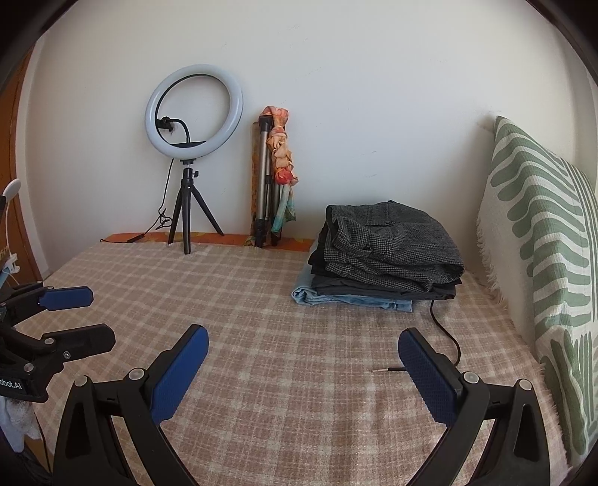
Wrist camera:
- distance from camera to the point at (226, 105): 45 centimeters
- the point at (375, 366)/the point at (304, 220) closer to camera: The point at (375, 366)
- larger camera distance the point at (125, 326) or the point at (181, 363): The point at (125, 326)
- the point at (281, 113) camera range: 43 centimeters
- depth of the point at (391, 220): 42 centimeters
